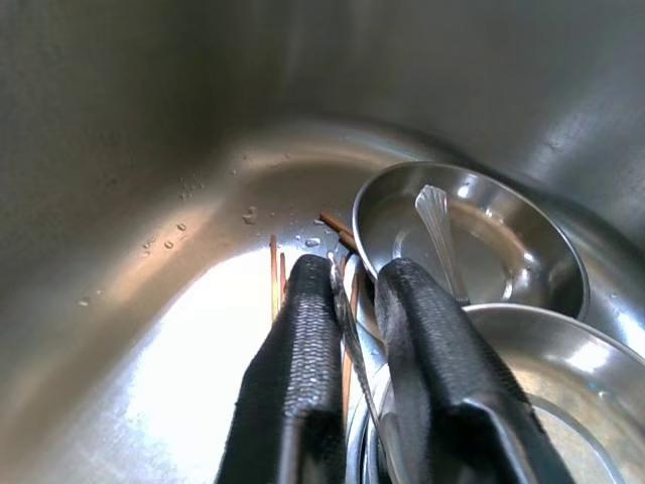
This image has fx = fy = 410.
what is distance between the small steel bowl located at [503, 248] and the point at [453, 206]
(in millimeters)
54
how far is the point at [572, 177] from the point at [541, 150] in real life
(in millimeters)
34
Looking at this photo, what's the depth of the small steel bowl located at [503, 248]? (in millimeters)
339
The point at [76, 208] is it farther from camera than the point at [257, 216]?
Nope.
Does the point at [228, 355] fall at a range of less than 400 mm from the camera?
Yep.
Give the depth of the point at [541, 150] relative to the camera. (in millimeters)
339
